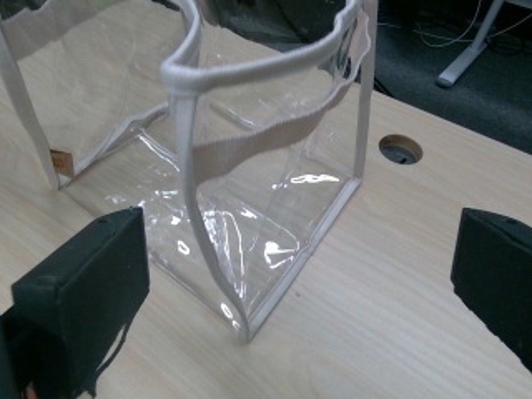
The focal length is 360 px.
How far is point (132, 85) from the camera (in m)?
0.468
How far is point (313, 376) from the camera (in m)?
0.261
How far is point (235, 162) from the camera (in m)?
0.185
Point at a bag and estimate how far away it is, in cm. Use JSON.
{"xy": [192, 123], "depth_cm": 15.0}
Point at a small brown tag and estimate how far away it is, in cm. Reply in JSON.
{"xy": [62, 160], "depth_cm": 32.7}
